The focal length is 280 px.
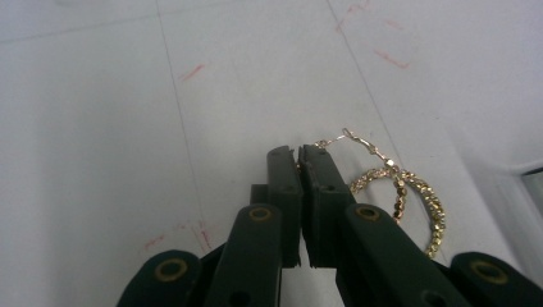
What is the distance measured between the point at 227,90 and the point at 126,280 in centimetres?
9.2

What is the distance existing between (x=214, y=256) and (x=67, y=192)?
0.292ft

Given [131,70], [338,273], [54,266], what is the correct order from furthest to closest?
[131,70] > [54,266] > [338,273]

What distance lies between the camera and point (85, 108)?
0.129 metres

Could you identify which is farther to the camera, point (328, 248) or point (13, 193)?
point (13, 193)

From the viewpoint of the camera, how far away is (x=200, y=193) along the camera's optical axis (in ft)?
0.391

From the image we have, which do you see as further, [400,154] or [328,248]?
[400,154]

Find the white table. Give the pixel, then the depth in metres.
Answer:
(96,128), 0.126 metres

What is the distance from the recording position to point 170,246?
11.2cm

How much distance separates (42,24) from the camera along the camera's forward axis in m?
0.141

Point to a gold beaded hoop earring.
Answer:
(410, 192)

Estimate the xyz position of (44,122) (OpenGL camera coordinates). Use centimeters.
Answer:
(-10.3, 1.4, -12.6)

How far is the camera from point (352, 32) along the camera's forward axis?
0.494 ft

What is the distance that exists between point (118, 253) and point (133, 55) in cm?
9.4

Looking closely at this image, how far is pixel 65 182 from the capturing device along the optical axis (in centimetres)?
11.8

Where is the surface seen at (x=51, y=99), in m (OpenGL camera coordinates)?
(-0.102, 0.025, -0.129)

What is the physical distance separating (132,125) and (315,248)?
0.099 m

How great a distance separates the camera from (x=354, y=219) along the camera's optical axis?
6.8 cm

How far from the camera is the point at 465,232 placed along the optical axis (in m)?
0.119
